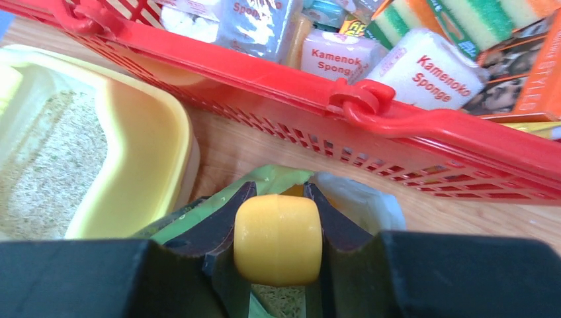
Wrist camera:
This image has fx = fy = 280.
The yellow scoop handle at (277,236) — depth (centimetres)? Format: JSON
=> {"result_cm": 7.8}
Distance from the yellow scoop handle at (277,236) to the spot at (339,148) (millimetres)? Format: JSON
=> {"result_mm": 198}
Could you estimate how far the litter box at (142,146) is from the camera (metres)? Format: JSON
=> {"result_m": 0.259}
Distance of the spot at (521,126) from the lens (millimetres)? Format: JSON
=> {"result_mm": 183}
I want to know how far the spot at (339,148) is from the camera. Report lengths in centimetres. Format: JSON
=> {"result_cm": 26.5}
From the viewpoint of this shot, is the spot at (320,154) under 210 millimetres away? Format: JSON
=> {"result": false}
